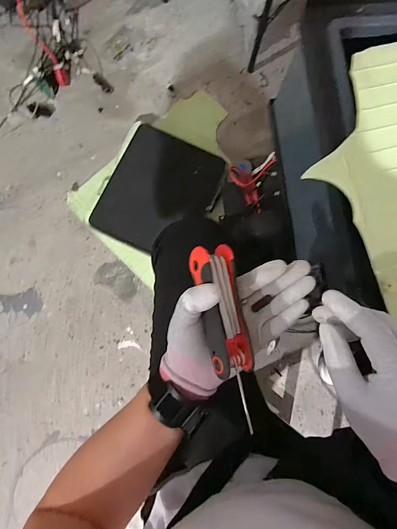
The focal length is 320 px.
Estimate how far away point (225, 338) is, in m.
0.29
